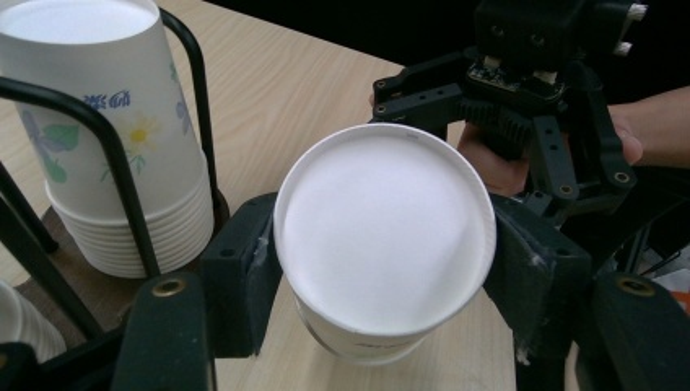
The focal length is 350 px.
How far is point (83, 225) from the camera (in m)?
0.160
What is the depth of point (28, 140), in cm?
25.7
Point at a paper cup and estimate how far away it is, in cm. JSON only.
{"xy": [384, 228], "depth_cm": 8.5}
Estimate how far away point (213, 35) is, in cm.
42.3
